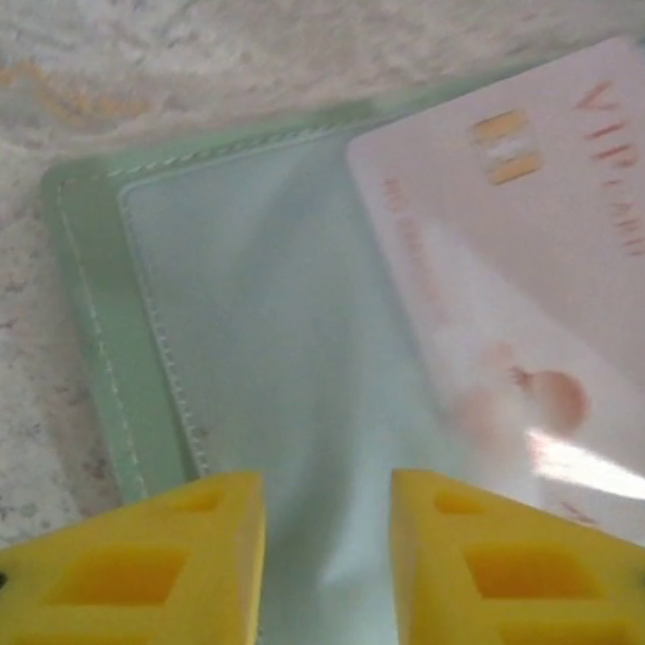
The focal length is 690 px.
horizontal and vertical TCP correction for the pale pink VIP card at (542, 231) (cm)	right: 4.0, up: 1.9
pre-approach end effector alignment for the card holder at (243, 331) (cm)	left: 1.4, up: 0.8
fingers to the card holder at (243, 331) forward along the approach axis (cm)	3.2
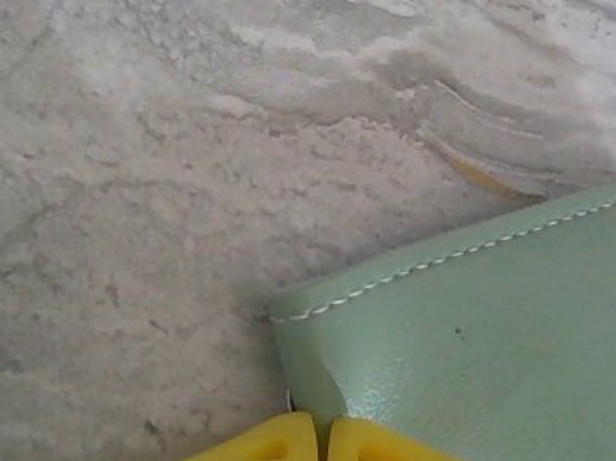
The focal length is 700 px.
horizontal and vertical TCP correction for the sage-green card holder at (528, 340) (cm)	right: 3.1, up: 0.9
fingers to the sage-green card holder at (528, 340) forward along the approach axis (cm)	1.5
